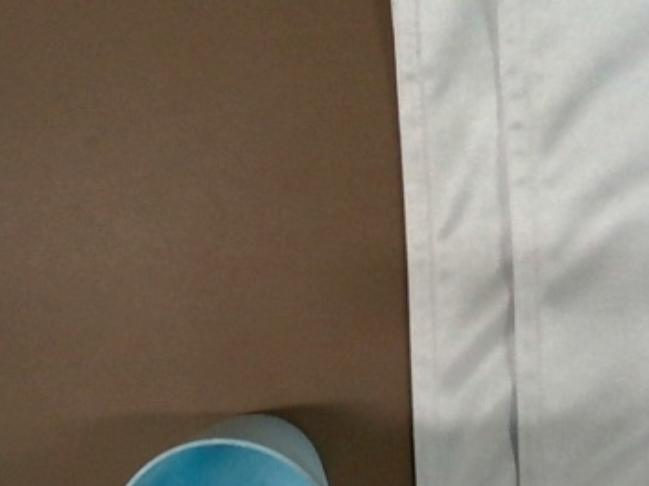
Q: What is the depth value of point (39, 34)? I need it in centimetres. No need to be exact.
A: 31 centimetres
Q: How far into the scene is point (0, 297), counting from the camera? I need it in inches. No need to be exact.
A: 12 inches
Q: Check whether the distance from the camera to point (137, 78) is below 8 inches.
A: no
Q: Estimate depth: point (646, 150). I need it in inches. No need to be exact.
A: 12 inches
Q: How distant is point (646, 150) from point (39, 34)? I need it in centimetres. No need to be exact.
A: 26 centimetres
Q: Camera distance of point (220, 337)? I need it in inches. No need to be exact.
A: 12 inches
